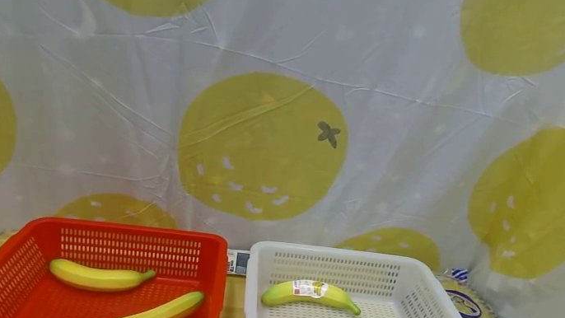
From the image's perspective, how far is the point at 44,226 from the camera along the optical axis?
2.173 feet

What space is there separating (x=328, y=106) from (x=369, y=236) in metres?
0.329

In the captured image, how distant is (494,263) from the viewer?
31.56 inches

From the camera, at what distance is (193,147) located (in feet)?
2.386

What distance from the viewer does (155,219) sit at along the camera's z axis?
808 mm

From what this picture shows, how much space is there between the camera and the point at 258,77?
0.683 meters

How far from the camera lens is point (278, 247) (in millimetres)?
729

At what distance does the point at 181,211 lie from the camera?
794 millimetres

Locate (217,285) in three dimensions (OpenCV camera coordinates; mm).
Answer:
(-104, 223, 596)

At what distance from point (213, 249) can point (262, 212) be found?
161 millimetres

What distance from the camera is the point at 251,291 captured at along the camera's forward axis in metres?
0.592

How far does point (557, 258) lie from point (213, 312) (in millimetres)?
592

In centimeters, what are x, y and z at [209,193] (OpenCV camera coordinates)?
(-14.7, 7.8, 77.5)

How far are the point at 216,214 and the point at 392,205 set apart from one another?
1.207 ft

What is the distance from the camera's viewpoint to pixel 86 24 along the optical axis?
2.048 ft

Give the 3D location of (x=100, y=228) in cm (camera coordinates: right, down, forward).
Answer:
(-33.8, 14.3, 70.2)
